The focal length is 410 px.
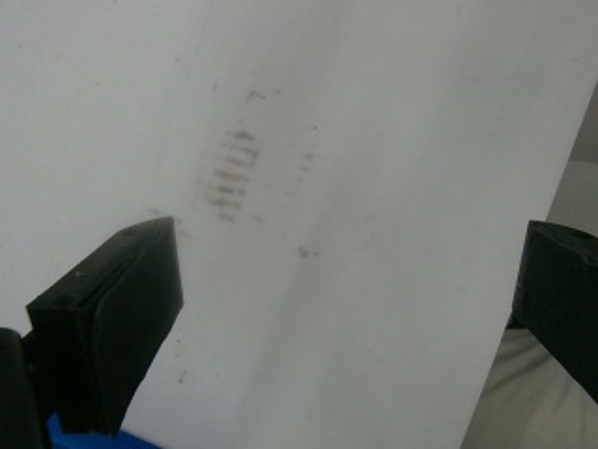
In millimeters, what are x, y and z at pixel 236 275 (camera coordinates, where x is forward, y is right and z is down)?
(324, -50, 41)

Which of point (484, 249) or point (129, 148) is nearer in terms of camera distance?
point (484, 249)

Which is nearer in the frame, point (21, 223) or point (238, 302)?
point (238, 302)

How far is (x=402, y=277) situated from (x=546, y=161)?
0.452 feet

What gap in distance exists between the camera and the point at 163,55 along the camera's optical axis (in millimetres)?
332

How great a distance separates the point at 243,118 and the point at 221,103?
0.073 feet

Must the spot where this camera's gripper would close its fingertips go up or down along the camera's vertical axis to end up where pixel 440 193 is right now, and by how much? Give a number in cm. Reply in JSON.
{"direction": "up", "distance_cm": 3.1}

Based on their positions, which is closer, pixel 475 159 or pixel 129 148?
pixel 475 159

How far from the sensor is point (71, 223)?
0.341 m

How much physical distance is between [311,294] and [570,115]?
0.778 feet

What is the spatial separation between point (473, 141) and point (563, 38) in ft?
0.329

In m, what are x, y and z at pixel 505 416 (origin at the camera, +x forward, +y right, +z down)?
(0.421, 0.218, 0.203)

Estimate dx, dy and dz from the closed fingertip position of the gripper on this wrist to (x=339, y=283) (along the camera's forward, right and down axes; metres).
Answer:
(0.202, 0.019, 0.038)

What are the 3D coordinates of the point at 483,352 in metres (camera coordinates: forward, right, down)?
(0.302, 0.139, 0.097)

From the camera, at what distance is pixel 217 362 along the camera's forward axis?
1.067ft

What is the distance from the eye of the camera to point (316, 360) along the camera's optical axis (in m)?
0.316

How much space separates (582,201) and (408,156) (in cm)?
24.1

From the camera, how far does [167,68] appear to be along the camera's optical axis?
1.089 ft

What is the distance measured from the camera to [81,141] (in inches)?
13.39

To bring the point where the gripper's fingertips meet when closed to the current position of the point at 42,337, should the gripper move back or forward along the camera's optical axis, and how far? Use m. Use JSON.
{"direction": "back", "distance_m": 0.049}

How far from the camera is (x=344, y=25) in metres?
0.316

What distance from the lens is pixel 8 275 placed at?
1.139 feet

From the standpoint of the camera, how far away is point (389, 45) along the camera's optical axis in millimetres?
312

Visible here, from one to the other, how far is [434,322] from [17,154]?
370 millimetres

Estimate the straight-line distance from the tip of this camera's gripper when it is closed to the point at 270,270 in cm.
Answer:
21.2
